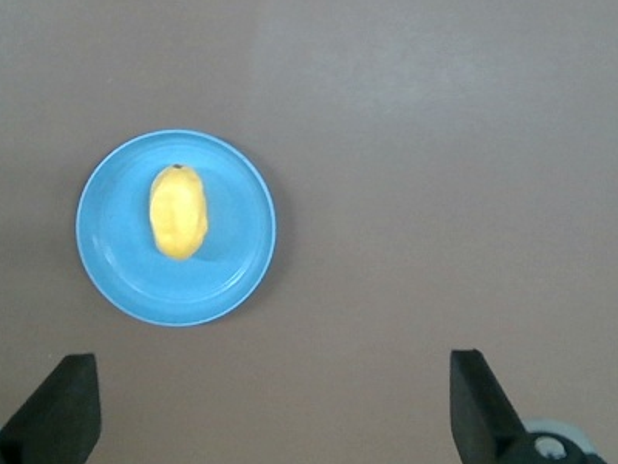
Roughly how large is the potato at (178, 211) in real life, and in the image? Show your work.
Physical size ~ 8.8 cm
Opposite edges: (178, 166), (178, 259)
Apparent size = 259 - 166 = 93 px
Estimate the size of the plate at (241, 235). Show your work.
Physical size ~ 19.8 cm
Opposite edges: (76, 228), (275, 228)
Apparent size = 275 - 76 = 199 px
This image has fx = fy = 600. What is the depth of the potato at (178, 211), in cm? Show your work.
Distance from the camera = focal length * physical size / apparent size = 600 * 8.8 / 93 = 56.8 cm
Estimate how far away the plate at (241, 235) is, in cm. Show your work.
Distance from the camera = focal length * physical size / apparent size = 600 * 19.8 / 199 = 59.7 cm
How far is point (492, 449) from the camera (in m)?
0.114
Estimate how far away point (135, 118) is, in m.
0.611
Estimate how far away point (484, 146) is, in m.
0.626
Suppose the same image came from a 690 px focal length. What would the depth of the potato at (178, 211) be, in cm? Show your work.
Distance from the camera = focal length * physical size / apparent size = 690 * 8.8 / 93 = 65.3 cm
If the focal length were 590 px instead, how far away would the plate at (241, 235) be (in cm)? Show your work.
Distance from the camera = focal length * physical size / apparent size = 590 * 19.8 / 199 = 58.7 cm
